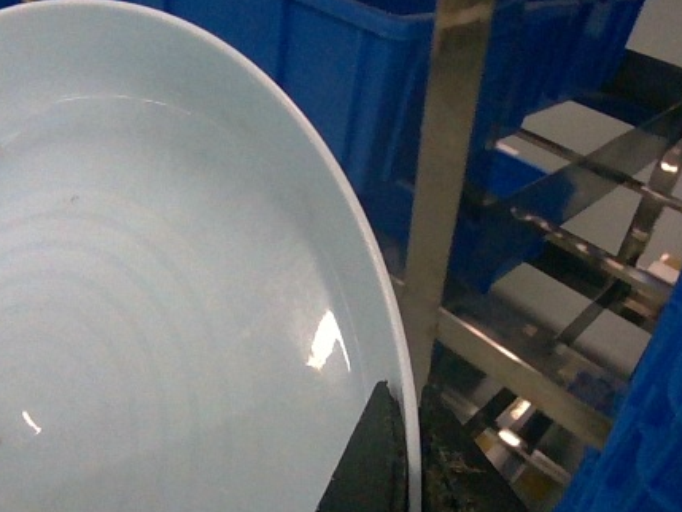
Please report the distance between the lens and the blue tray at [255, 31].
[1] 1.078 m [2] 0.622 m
2
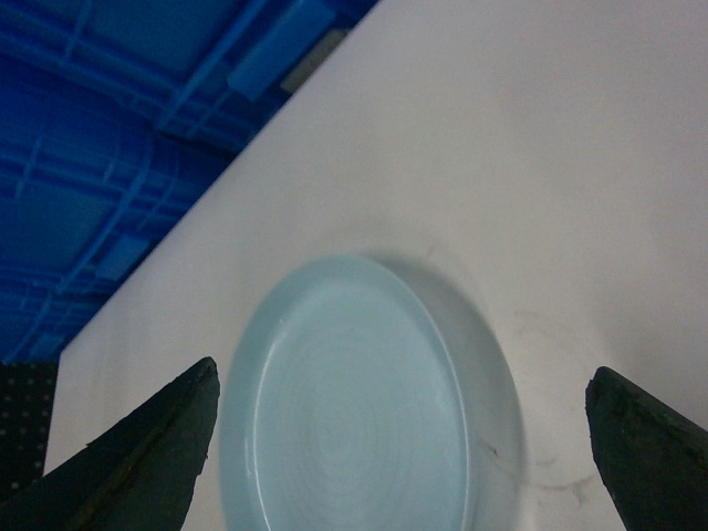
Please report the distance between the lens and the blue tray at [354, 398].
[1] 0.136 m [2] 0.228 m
2
